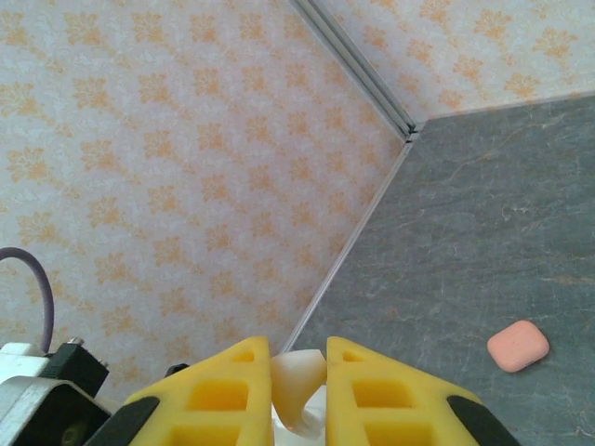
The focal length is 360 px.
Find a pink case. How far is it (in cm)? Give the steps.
Position in the image: (517, 346)
Edge pixels: (494, 361), (541, 332)
Apparent size = √((541 − 494)² + (361 − 332)²) = 55 px
Physical size ≈ 6.0 cm
Depth = focal length × physical size ÷ apparent size = 360 × 6.0 ÷ 55 = 39.3 cm
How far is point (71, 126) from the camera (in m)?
0.555
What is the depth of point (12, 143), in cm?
52.2
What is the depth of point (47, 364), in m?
0.138
